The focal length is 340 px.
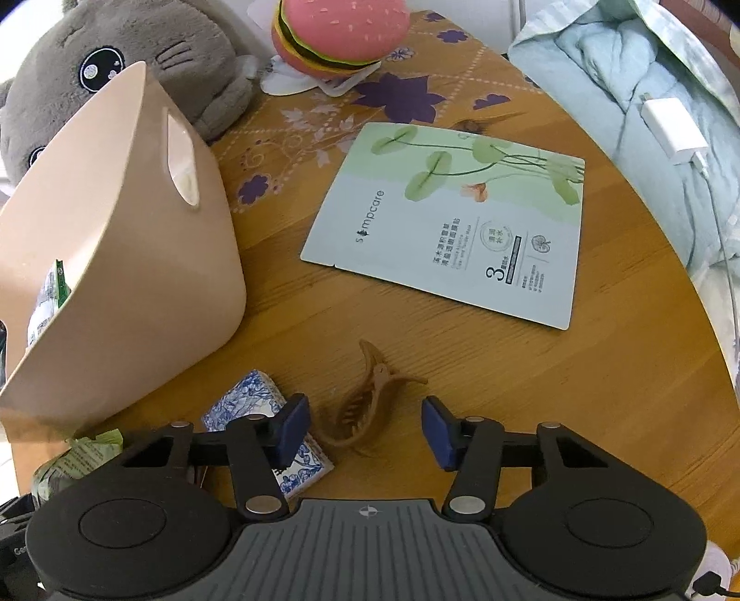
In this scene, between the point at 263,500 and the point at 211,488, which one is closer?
the point at 263,500

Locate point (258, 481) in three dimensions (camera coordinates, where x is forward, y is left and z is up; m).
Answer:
(0.063, 0.025, -0.033)

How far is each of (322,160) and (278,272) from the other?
3.48 inches

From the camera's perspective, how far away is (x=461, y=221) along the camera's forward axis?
187mm

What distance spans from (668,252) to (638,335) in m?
0.070

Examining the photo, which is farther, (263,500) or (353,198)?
(353,198)

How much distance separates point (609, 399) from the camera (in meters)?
0.150

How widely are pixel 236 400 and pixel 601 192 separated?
255 millimetres

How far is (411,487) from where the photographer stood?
159 millimetres

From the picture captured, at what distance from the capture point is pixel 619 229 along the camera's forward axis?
0.171 m

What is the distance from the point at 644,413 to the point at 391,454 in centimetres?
14.8

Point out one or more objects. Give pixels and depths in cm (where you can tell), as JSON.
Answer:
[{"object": "patterned box", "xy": [247, 396], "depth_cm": 16.1}, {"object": "basket", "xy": [115, 259]}, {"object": "brown hair clip", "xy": [365, 402], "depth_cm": 17.1}, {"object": "face mask sachet", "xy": [453, 222], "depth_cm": 18.7}]

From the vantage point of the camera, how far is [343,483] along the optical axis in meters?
0.164

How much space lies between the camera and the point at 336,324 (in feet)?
0.612

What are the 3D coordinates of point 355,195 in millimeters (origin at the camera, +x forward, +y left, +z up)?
(201, 14, 79)

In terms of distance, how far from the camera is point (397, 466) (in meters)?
0.162

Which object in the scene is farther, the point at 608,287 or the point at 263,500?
the point at 608,287

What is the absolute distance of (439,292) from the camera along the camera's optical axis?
17.8 cm
